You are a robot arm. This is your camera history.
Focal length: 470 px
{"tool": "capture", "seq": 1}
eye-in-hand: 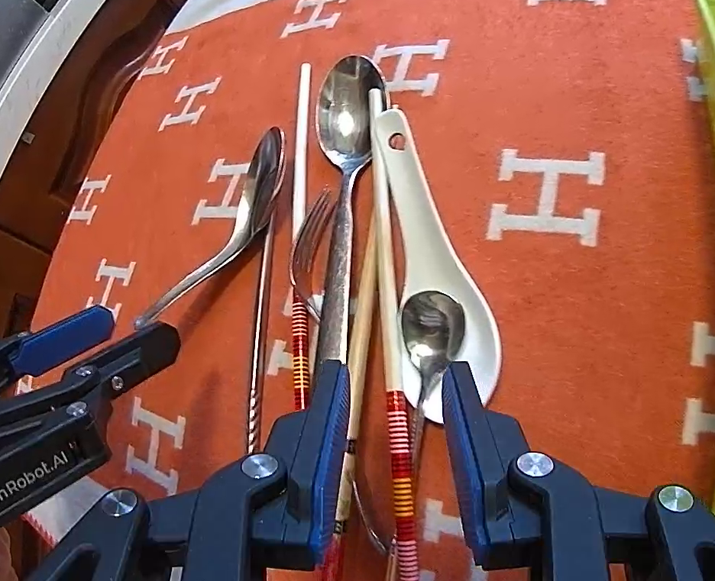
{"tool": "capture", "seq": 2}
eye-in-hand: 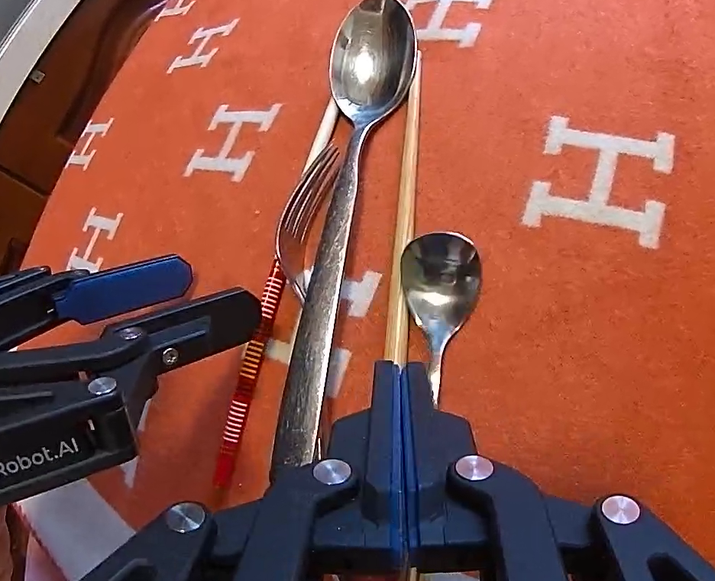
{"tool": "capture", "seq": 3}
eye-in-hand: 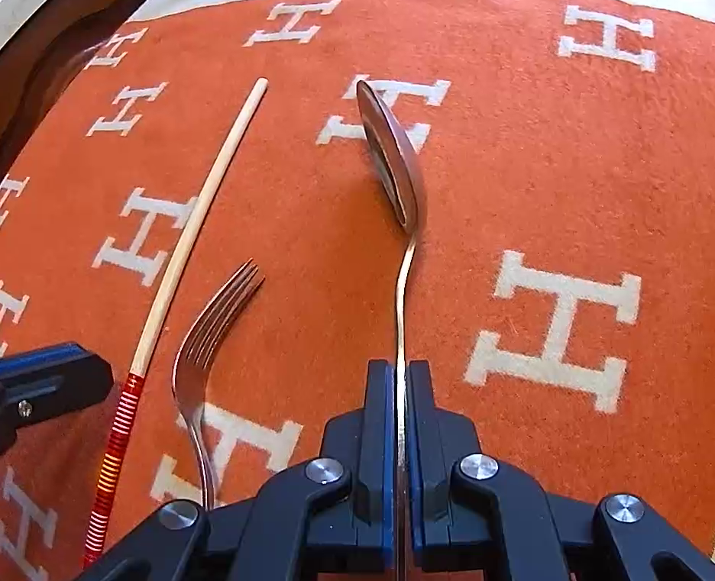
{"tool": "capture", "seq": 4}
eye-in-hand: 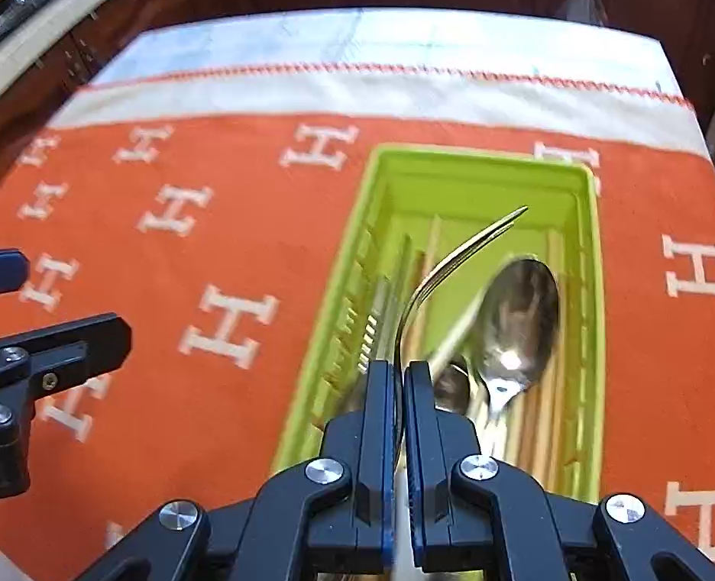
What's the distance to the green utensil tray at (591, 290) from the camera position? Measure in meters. 0.189 m from the camera.
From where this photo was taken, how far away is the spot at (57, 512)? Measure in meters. 0.208 m.
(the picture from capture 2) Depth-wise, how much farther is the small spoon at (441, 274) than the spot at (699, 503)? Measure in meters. 0.051 m.
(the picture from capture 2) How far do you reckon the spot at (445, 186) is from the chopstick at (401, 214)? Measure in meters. approx 0.019 m
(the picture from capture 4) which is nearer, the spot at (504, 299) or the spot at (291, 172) the spot at (504, 299)
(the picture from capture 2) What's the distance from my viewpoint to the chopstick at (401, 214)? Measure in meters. I'd estimate 0.162 m.
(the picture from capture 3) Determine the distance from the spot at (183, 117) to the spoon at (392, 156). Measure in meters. That's roughly 0.139 m.
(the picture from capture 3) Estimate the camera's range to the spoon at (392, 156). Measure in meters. 0.151 m or so.
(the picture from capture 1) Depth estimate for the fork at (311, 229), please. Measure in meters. Looks like 0.219 m.
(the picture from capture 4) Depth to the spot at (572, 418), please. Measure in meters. Estimated at 0.181 m.
